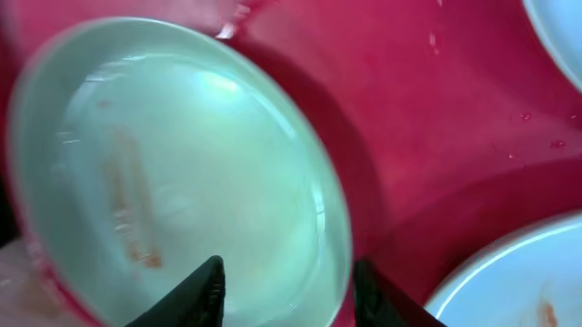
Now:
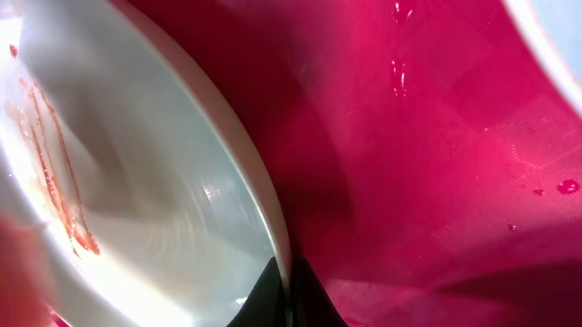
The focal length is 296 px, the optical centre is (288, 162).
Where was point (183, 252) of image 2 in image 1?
[236, 178]
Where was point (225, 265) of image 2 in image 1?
[273, 189]
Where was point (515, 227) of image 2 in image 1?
[496, 146]
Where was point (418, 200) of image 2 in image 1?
[438, 128]
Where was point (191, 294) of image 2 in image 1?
[231, 221]
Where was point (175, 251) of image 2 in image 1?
[229, 178]
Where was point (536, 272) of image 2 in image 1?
[505, 177]
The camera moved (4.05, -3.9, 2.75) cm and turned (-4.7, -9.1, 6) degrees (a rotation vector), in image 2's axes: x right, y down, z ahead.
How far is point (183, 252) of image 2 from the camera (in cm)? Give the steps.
Match in image 1: (236, 178)
Lens distortion: small
Without the rotation = (236, 178) rotated by (4.7, 9.1, -6) degrees = (284, 156)
Disparity in x = 284 - 183 = 101 px
Pixels from centre = 284 - 288 = -4 px
Depth = (focal length · move right - pixels from centre · move ahead) / disparity = (296 · 4.05 - (-4) · 2.75) / 101 = (1198.8 - (-11)) / 101 = 1209.8 / 101 = 12.0 cm
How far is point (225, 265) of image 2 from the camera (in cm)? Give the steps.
Match in image 1: (273, 189)
Lens distortion: small
Without the rotation = (273, 189) rotated by (4.7, 9.1, -6) degrees = (322, 164)
Disparity in y = 164 - 265 = -101 px
Pixels from centre = 164 - 162 = 2 px
Depth = (focal length · move down - pixels from centre · move ahead) / disparity = (296 · (-3.9) - 2 · 2.75) / (-101) = (-1154.4 - 5.5) / (-101) = -1159.9 / (-101) = 11.5 cm
